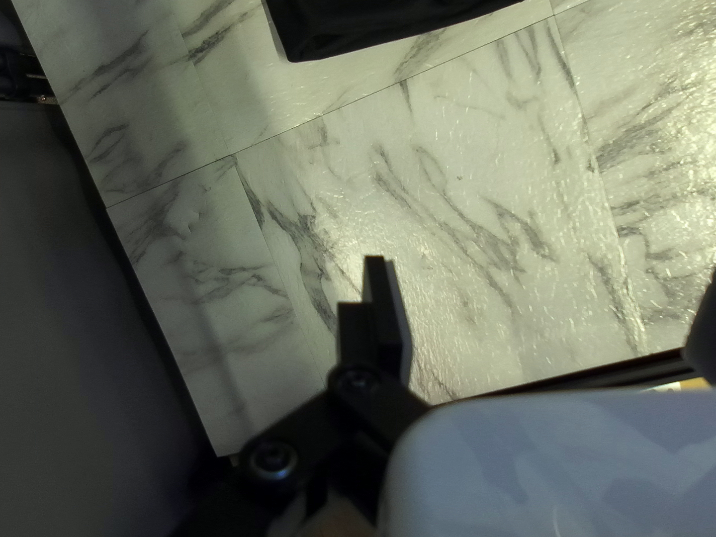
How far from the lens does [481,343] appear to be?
52.7cm

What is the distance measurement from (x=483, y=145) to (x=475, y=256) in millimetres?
100

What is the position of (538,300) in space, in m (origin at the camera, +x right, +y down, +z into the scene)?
(0.166, 0.030, 0.508)

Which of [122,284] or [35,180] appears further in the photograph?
[122,284]

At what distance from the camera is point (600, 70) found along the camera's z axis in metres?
0.455

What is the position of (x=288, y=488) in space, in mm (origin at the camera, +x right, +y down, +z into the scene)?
(-12, 37, 88)

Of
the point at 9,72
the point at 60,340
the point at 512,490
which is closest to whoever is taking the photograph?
the point at 512,490

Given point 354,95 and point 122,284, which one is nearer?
point 354,95

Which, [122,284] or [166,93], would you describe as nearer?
[166,93]

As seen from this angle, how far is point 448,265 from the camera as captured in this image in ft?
1.686

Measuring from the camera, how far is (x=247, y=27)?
1.609 feet

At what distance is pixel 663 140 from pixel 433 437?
472 mm

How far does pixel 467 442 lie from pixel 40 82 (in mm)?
616

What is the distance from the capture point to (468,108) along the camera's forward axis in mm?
478

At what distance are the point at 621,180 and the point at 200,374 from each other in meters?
0.456

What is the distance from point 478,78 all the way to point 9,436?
1.590 ft

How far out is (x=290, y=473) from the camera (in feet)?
0.290

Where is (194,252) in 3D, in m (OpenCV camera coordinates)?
(-0.172, -0.016, 0.553)

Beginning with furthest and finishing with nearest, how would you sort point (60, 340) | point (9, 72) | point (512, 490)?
point (9, 72) → point (60, 340) → point (512, 490)

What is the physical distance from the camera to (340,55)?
483 millimetres

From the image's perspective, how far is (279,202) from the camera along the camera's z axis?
525 mm

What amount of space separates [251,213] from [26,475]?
0.299m

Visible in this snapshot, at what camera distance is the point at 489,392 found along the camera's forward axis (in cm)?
53.8
